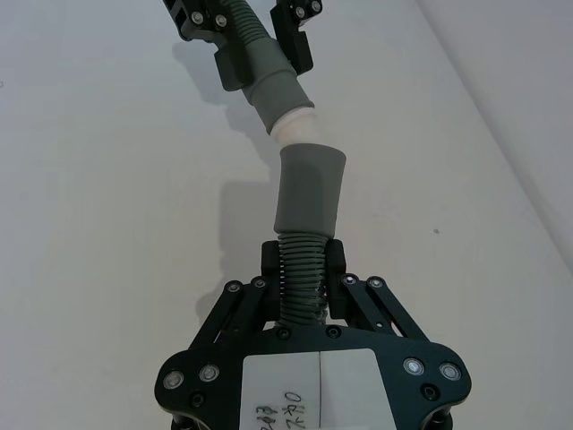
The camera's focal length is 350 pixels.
Input: What's the z-distance of the point at (124, 417) from the camera?
Output: 185 mm
Input: What's the z-distance of the point at (368, 59) from the camera?
Output: 443 mm
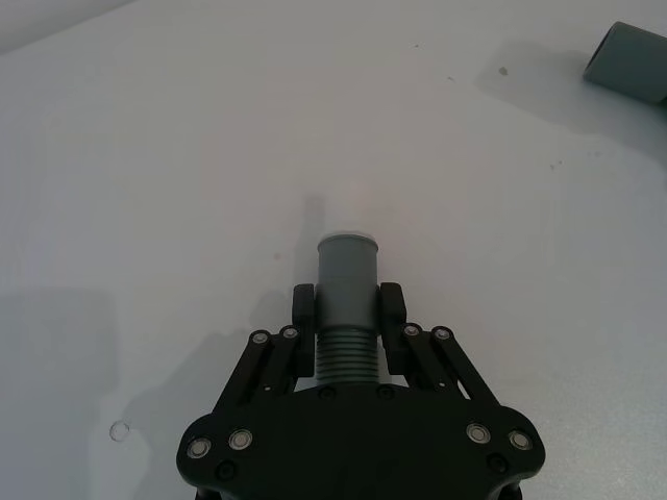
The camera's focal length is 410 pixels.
Input: What's the z-distance of the point at (598, 83) from the camera?
Output: 259 mm
Input: What's the z-distance of the point at (287, 303) from the camera?
Output: 208 mm
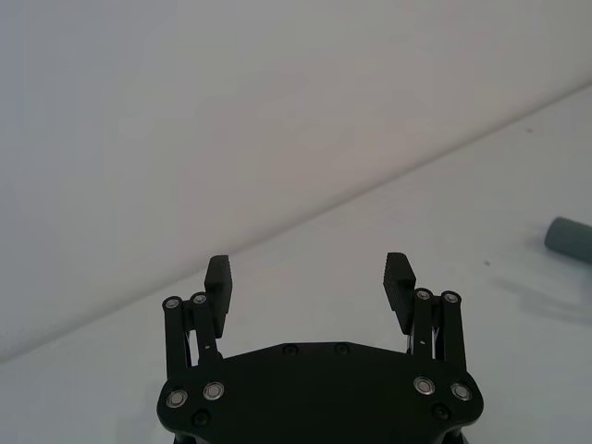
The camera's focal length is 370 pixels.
Input: What's the z-distance of the point at (521, 185) from the camera?
Output: 397 mm
Input: What's the z-distance of the point at (115, 211) from the camera?
Output: 341 mm
